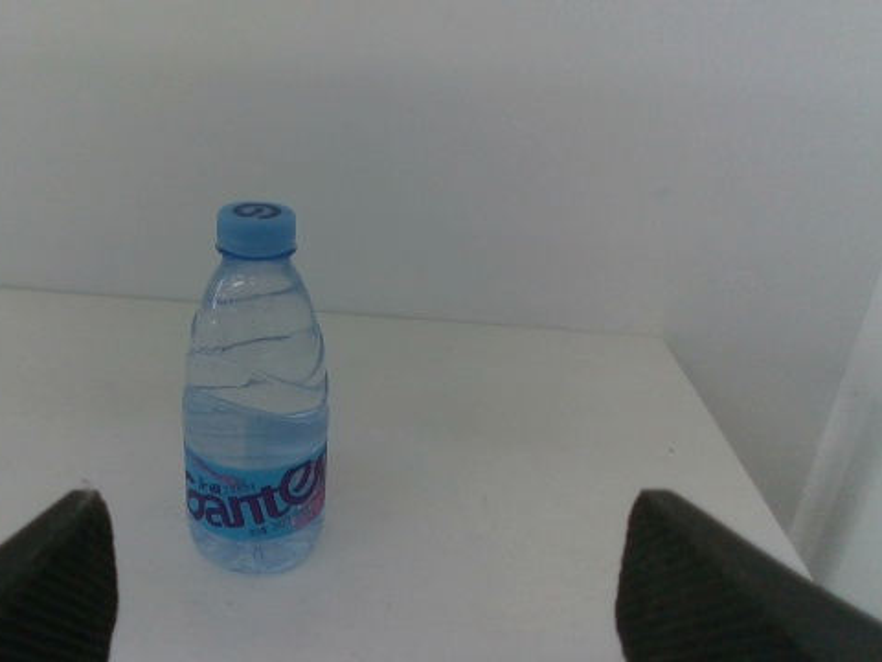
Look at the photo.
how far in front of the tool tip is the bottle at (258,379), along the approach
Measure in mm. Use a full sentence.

In the gripper's forward direction, the gap from the tips to the bottle at (258,379) measures 206 mm.

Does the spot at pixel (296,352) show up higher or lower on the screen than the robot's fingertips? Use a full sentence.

The spot at pixel (296,352) is higher in the shot.

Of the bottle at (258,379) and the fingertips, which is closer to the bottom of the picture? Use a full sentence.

The fingertips are closer to the bottom edge than the bottle at (258,379).

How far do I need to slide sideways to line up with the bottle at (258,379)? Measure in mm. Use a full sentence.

I need to move sideways to line up with the bottle at (258,379), and the move is 35 mm left.

